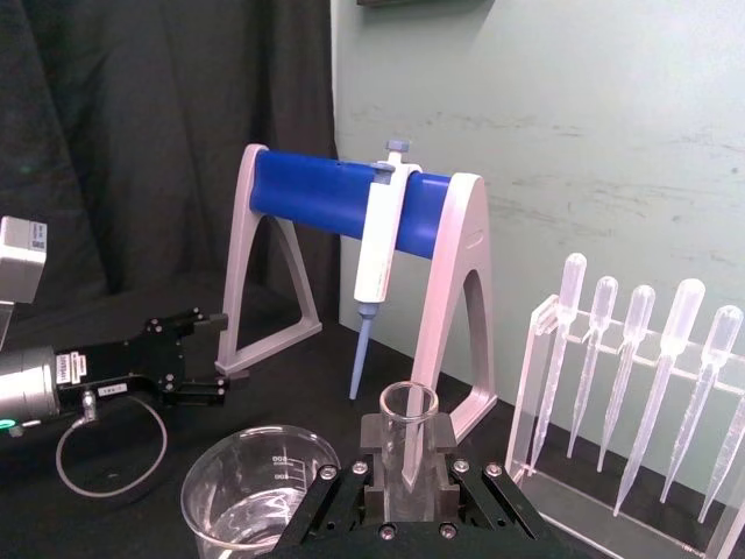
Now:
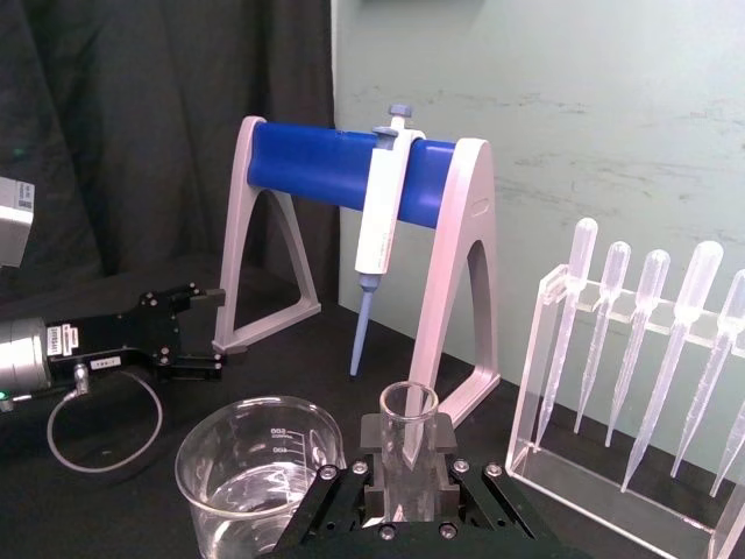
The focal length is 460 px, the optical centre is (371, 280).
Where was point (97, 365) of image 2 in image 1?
[104, 391]
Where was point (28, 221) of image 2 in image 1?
[41, 261]
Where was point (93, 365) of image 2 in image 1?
[101, 391]
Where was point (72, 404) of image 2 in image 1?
[80, 430]
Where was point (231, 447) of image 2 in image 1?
[233, 473]
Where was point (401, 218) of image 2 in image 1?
[398, 248]
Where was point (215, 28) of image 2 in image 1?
[219, 53]
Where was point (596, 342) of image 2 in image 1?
[587, 371]
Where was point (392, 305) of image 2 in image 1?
[391, 321]
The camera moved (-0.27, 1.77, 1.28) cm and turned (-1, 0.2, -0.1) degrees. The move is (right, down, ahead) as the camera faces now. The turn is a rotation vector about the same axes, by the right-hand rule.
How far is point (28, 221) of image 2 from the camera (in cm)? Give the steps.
In image 1: (41, 261)
Lens distortion: small
With the camera's turn undone = (41, 261) rotated by (1, -0.2, 0.1) degrees = (38, 252)
Disparity in y = 252 - 221 = 31 px
Pixels from centre = 252 - 280 = -28 px
Depth = (focal length * move down - pixels from centre * move ahead) / disparity = (460 * 1.77 - (-28) * 1.28) / 31 = (814.2 - (-35.84)) / 31 = 850.04 / 31 = 27.4 cm
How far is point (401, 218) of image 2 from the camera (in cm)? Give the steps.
In image 1: (398, 248)
Lens distortion: small
With the camera's turn undone = (398, 248) rotated by (1, -0.2, 0.1) degrees = (396, 240)
Disparity in y = 240 - 218 = 22 px
Pixels from centre = 240 - 280 = -40 px
Depth = (focal length * move down - pixels from centre * move ahead) / disparity = (460 * 1.77 - (-40) * 1.28) / 22 = (814.2 - (-51.2)) / 22 = 865.4 / 22 = 39.3 cm
